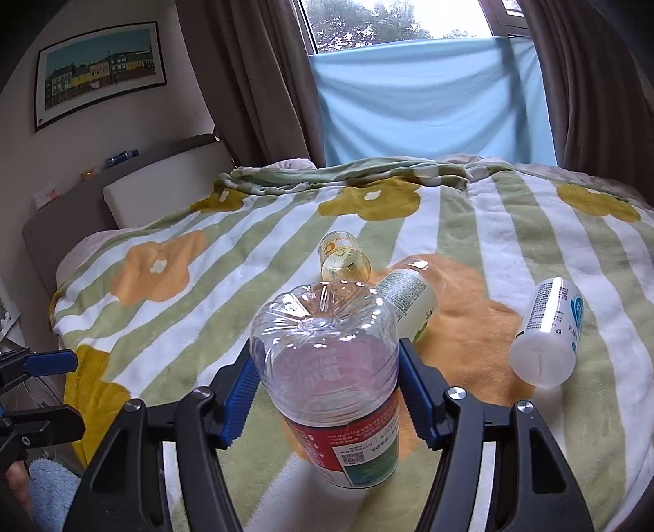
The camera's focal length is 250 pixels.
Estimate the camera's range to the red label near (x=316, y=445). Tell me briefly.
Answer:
About 9.3 centimeters from the camera.
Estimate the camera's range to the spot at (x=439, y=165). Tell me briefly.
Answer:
About 54.1 centimeters from the camera.
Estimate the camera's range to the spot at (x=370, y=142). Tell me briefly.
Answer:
About 102.4 centimeters from the camera.
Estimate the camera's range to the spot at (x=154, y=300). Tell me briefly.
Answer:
About 38.3 centimeters from the camera.
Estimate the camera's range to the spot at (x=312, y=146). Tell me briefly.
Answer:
About 107.1 centimeters from the camera.
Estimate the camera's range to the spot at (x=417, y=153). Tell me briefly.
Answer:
About 96.2 centimeters from the camera.
